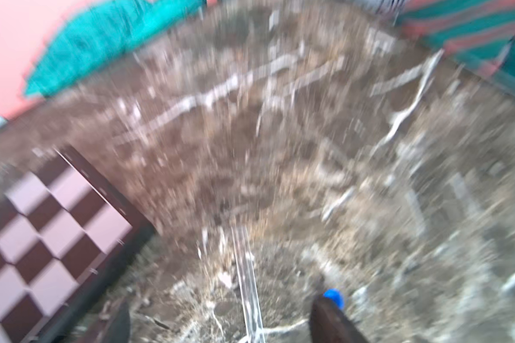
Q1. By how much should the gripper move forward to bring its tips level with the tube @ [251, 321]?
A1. 4.1 in

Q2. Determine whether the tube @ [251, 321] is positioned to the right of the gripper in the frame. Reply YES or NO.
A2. YES

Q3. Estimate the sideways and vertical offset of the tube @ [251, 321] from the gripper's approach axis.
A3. 1.3 in to the right, 6.3 in down

